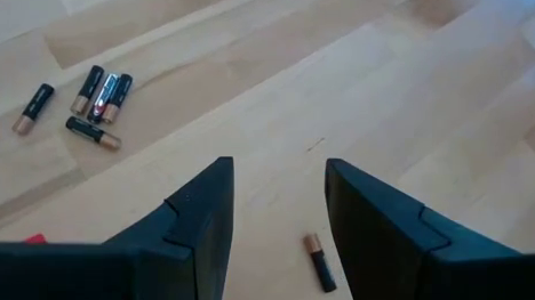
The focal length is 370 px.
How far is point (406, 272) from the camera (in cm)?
6.0
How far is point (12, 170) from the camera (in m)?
0.270
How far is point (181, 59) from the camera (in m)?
0.332
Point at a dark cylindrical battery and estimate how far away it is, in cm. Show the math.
Location: (92, 81)
Edge pixels: (75, 113), (99, 67)
Size in the image = sqrt((99 - 75)^2 + (113 - 67)^2) = 52 px
True size: about 4.3 cm
Depth = focal length * true size / size in the image = 370 * 4.3 / 52 = 30.6 cm
